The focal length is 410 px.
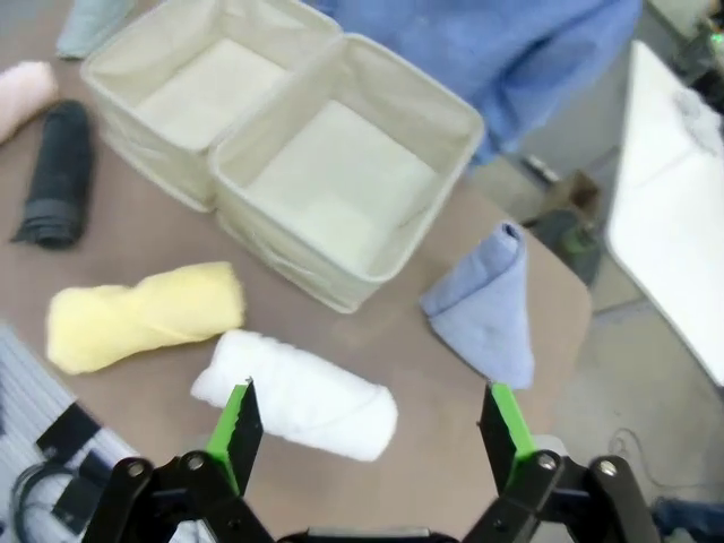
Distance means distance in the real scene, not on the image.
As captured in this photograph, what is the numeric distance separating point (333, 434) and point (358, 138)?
0.413 m

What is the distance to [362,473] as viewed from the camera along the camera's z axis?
46.6 centimetres

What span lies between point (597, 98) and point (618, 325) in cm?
165.1

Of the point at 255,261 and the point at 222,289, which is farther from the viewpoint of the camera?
the point at 255,261

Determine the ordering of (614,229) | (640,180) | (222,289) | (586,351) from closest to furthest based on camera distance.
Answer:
(222,289), (614,229), (640,180), (586,351)

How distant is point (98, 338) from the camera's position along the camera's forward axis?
1.195ft

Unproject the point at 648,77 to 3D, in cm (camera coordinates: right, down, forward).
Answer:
(101.8, -72.3, 108.1)

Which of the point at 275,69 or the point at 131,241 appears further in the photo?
the point at 275,69

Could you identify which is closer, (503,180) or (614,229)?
(614,229)

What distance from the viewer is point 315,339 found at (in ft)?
1.627

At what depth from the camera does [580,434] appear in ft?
5.374

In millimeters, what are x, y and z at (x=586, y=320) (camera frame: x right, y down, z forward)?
(381, 69, 629)

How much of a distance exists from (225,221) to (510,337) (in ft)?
1.207

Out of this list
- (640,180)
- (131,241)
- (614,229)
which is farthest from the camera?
(640,180)

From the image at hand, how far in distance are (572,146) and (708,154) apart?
1099 mm

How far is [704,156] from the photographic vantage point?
1.054 metres

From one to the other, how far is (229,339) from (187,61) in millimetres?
439

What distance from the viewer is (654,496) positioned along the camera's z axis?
1.706m

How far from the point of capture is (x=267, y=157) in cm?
51.7

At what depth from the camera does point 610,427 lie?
5.590 feet

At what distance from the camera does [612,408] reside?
5.700ft

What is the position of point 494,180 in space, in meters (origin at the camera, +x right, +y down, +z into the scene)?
(0.635, -0.481, 1.876)

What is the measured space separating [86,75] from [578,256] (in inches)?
56.48
